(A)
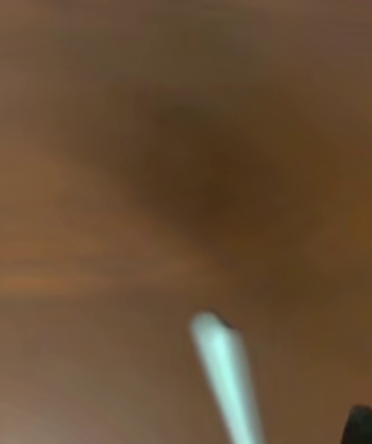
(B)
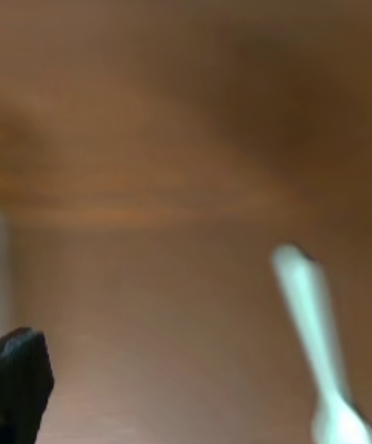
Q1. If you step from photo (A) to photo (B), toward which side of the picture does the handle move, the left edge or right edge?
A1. right edge

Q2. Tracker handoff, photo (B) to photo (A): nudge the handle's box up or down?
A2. down

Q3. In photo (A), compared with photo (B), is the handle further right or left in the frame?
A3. left

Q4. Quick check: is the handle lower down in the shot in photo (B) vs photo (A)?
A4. no

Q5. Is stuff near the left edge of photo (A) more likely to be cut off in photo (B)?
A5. no

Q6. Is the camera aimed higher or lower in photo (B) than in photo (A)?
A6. lower

